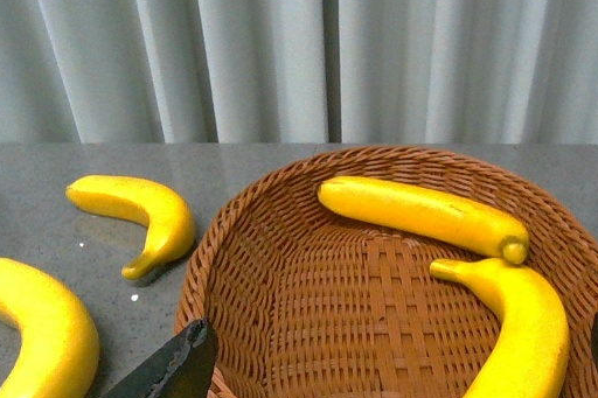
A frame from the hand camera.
The curved banana located at (49, 381) should sit in the middle of the final image. Trimming is not allowed, only adding canvas: which side, right or left?

left

If the curved banana located at (49, 381) switched sides relative to the gripper, would it end up on the camera's left?

no

